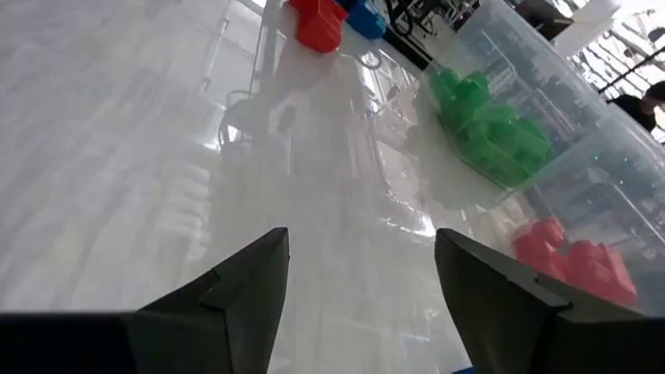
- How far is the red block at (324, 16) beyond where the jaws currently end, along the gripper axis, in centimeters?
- 27.0 centimeters
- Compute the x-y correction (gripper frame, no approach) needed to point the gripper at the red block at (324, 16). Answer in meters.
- 0.016 meters left; 0.098 meters up
